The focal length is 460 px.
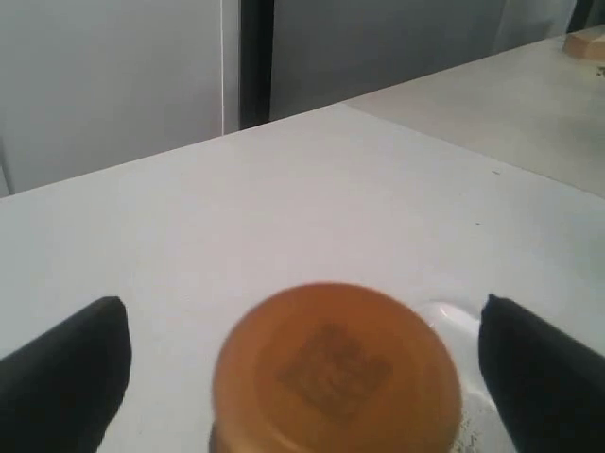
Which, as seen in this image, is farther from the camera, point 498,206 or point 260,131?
point 260,131

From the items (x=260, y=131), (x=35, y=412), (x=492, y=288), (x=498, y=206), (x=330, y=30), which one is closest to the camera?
(x=35, y=412)

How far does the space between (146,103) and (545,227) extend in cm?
84.0

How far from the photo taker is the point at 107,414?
4.20 inches

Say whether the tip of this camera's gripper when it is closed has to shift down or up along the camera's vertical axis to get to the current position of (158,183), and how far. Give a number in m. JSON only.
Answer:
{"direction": "up", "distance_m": 0.062}

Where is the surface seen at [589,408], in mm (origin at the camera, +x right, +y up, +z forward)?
(48, -34, 78)

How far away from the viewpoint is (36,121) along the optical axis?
922 mm

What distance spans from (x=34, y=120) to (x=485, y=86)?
97.5 cm

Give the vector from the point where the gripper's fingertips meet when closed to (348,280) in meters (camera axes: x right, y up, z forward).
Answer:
(0.046, -0.044, 0.348)

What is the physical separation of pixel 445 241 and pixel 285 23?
81.3 centimetres

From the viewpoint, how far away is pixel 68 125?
3.163ft

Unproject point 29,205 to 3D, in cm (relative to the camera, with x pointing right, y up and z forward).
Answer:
(-32.7, 0.0, 56.8)

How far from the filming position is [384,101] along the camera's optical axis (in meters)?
0.973

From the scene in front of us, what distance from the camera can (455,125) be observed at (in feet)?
2.823

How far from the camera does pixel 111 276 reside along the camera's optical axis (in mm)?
469

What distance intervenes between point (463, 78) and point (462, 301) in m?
0.838

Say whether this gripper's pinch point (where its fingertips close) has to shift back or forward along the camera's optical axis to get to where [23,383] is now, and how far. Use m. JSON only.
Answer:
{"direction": "back", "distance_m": 0.042}

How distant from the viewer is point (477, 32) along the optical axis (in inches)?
67.39

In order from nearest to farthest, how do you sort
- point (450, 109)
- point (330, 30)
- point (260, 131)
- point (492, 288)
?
point (492, 288) < point (260, 131) < point (450, 109) < point (330, 30)

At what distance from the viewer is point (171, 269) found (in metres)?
0.484

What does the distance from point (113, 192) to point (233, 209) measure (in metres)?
0.163

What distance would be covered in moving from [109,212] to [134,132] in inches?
21.57

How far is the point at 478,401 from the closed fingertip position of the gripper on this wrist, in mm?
291

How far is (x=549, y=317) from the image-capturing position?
43.9 centimetres

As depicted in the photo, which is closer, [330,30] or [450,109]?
[450,109]

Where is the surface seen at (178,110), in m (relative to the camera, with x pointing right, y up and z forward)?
(-0.289, 0.224, 1.102)
